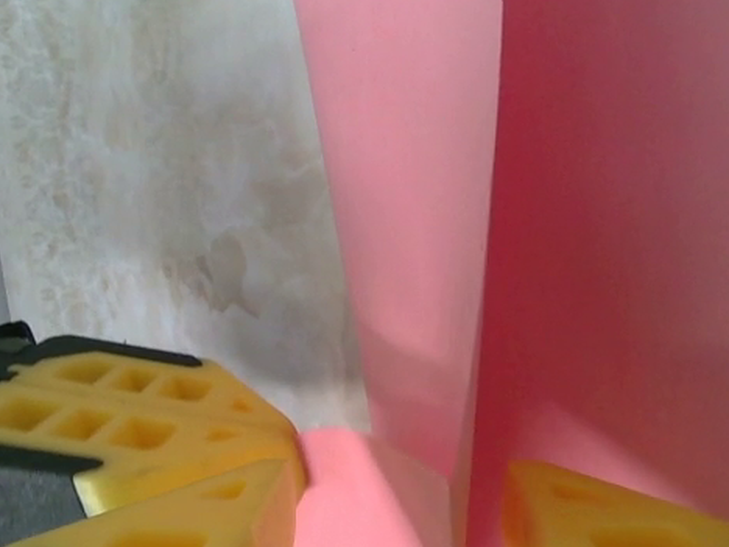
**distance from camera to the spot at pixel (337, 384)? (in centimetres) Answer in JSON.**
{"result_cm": 16.5}

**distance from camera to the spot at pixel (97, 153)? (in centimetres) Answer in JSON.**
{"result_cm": 29.9}

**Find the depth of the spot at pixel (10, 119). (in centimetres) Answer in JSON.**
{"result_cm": 44.9}

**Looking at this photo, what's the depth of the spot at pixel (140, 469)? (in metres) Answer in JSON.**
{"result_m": 0.107}

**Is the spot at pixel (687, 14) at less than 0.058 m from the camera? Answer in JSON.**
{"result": false}

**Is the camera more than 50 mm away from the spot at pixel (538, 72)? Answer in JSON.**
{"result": true}

